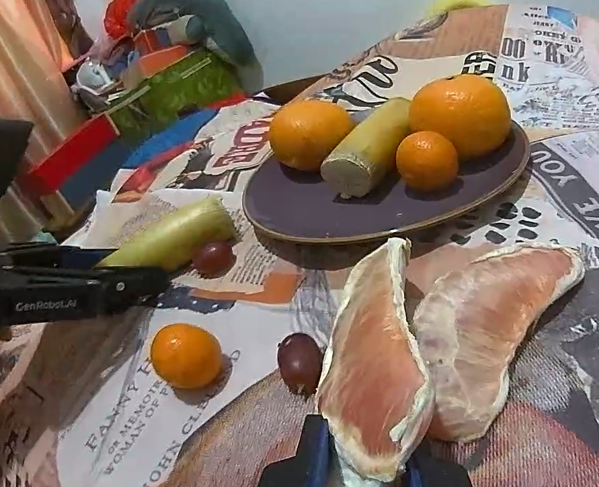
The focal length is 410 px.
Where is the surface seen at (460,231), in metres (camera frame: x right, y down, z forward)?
(0.082, -0.008, 0.205)

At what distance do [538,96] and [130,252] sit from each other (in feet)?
1.26

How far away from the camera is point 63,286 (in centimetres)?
18.5

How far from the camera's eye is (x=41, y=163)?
3.272 feet

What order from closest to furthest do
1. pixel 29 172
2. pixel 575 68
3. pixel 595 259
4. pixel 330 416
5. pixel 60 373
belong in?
pixel 330 416 → pixel 595 259 → pixel 60 373 → pixel 575 68 → pixel 29 172

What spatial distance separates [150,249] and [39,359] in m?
0.12

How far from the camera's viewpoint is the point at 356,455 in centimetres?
9.6

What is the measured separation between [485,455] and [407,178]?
0.17 meters

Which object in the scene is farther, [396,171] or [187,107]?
[187,107]

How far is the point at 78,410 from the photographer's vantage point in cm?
19.9

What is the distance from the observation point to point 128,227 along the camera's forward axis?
14.05 inches

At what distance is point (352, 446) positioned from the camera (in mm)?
98

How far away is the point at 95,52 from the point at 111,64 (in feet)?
0.58

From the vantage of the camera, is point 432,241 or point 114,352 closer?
point 432,241

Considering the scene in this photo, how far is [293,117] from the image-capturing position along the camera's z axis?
298 millimetres

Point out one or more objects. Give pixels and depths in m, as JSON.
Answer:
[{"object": "stuffed toy", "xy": [220, 17], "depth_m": 1.530}, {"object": "tangerine", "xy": [187, 356], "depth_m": 0.172}, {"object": "pink pomelo segment", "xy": [378, 368], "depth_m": 0.111}]

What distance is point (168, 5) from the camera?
1496 mm

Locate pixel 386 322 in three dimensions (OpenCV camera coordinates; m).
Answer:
(0.026, 0.024, 0.123)
